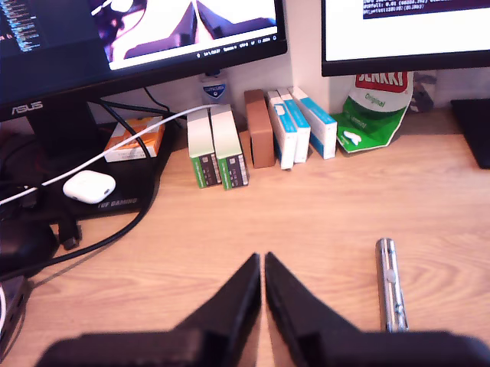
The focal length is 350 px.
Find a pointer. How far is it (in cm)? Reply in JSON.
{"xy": [390, 287], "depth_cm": 27.6}
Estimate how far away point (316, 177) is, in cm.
43.9
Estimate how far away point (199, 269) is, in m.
0.340
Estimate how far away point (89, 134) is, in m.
0.521
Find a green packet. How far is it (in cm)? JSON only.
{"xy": [371, 123], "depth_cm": 49.8}
